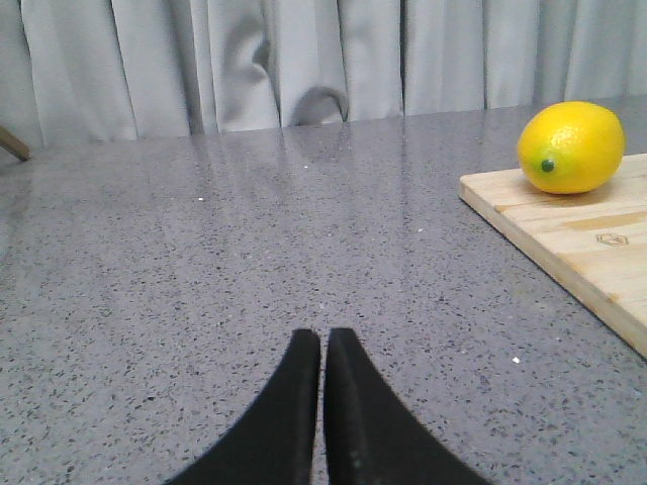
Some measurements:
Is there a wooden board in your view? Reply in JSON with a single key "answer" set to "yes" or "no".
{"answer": "yes"}
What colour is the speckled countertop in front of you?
Speckled grey
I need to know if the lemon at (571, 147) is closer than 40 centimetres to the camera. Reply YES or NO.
YES
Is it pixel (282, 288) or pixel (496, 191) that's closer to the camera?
Pixel (282, 288)
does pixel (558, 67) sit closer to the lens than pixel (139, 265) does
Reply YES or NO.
NO
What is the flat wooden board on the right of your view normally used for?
It is normally used as a surface for cutting food on.
